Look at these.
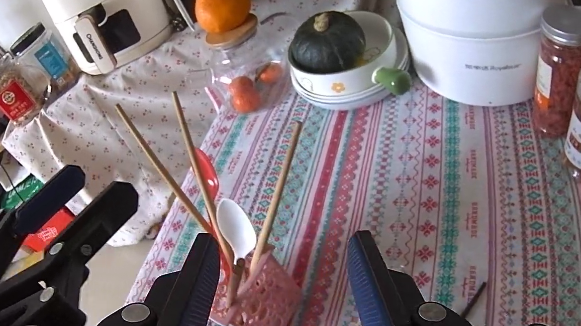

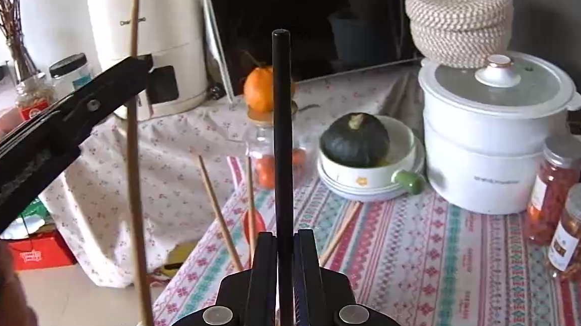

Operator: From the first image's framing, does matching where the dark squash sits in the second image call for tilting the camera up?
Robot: Yes
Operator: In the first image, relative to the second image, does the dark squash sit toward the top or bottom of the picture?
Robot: Top
